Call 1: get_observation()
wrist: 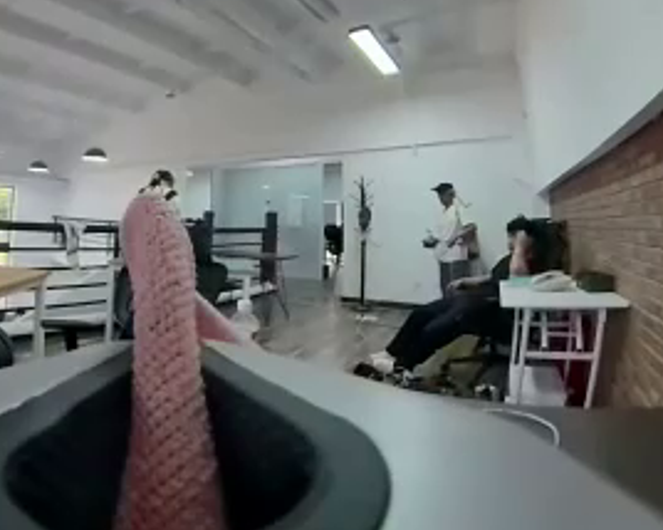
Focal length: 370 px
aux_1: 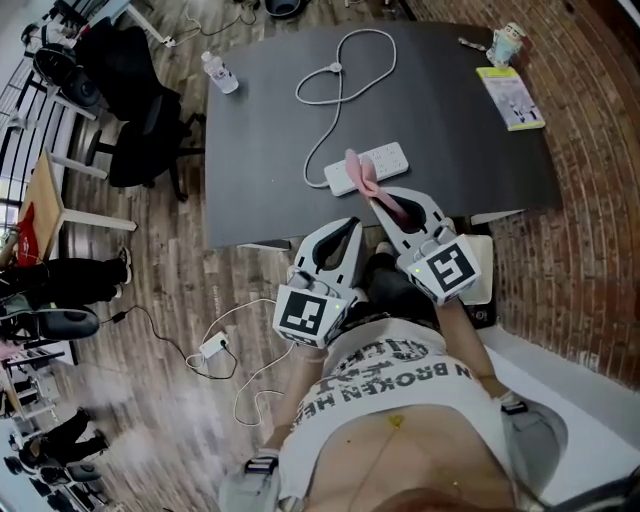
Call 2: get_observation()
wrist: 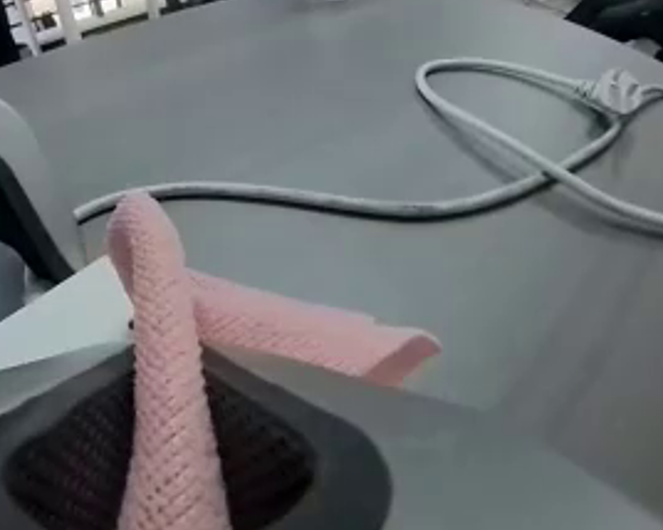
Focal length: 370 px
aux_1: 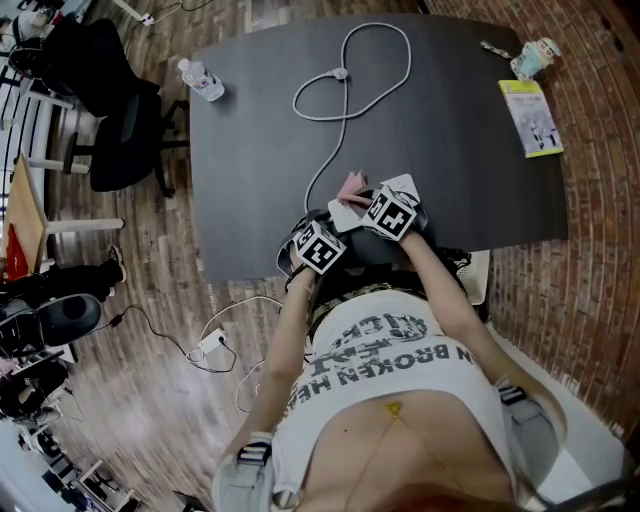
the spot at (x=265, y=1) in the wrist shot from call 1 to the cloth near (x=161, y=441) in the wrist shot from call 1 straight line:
441 centimeters
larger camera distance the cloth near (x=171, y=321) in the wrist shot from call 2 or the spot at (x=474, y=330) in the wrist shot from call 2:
the spot at (x=474, y=330) in the wrist shot from call 2
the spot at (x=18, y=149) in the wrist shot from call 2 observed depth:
10 centimeters
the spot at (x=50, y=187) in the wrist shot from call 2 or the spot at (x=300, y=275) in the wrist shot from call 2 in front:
the spot at (x=50, y=187) in the wrist shot from call 2
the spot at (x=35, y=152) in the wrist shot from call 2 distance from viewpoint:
11 centimeters
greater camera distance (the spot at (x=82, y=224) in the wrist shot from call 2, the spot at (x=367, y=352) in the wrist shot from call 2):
the spot at (x=82, y=224) in the wrist shot from call 2
